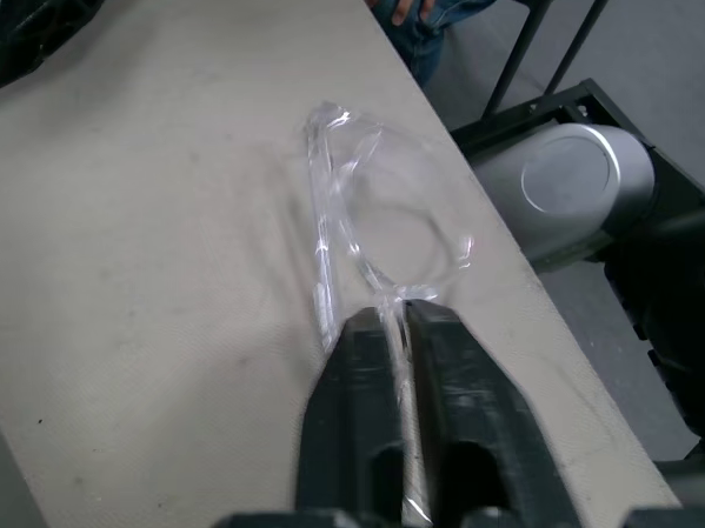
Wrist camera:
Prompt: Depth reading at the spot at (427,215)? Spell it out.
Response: One hundred forty-two millimetres.

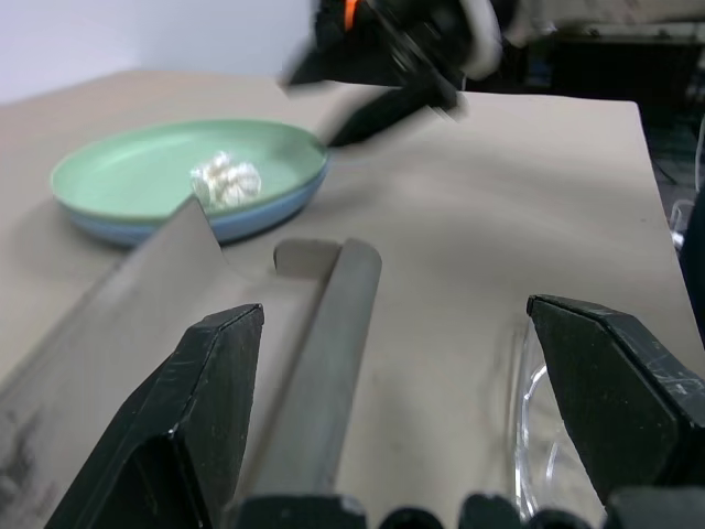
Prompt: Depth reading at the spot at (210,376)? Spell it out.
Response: Sixty-nine millimetres.

